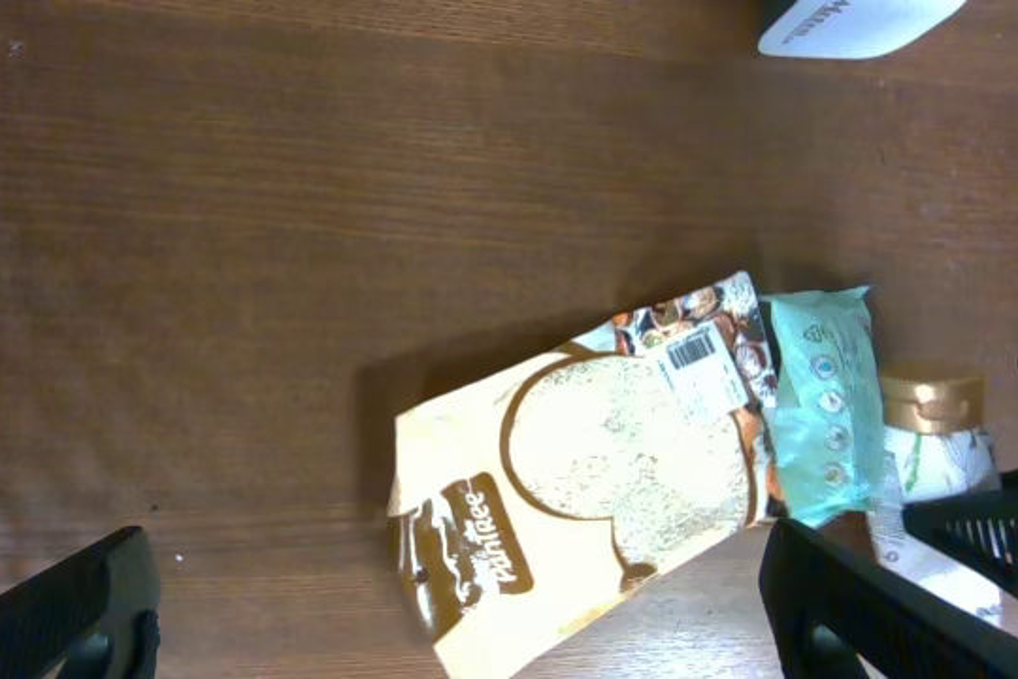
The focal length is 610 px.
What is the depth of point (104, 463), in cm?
30.4
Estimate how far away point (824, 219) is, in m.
0.357
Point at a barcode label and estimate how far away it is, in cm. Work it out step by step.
Pixel: (694, 359)
Endpoints: (681, 333), (722, 416)
Apparent size = √((722 − 681)² + (416 − 333)²) = 93 px
Real size ≈ 5.0 cm
Depth = focal length × real size / apparent size = 610 × 5.0 / 93 = 32.8 cm
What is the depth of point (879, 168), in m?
0.361
